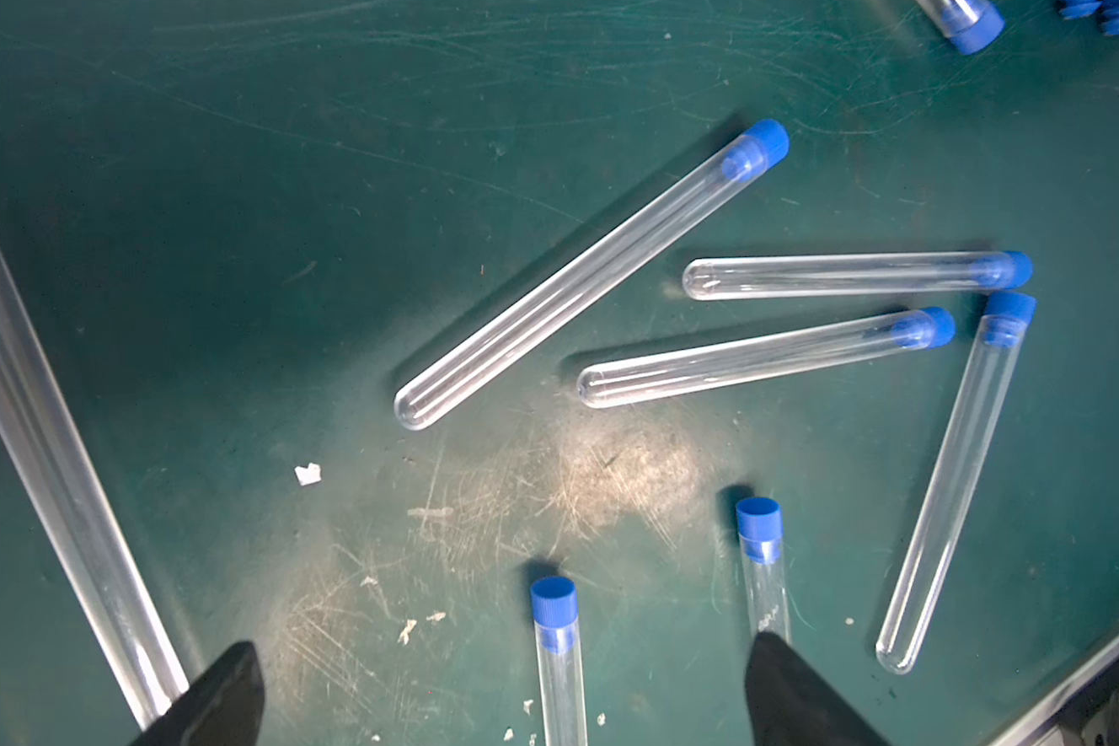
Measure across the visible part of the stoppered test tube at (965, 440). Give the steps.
Physical span ≈ 16.3 cm
Edges: (889, 670), (1015, 292)
Span in pixels = √((1015 - 889)² + (670 - 292)²) = 398 px
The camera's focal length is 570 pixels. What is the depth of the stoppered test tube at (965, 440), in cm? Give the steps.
Depth = focal length × physical span / span in pixels = 570 × 16.3 / 398 = 23.3 cm
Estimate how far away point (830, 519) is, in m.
0.233
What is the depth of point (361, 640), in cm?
18.3
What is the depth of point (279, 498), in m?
0.171
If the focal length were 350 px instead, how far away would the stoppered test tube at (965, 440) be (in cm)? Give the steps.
Depth = focal length × physical span / span in pixels = 350 × 16.3 / 398 = 14.3 cm
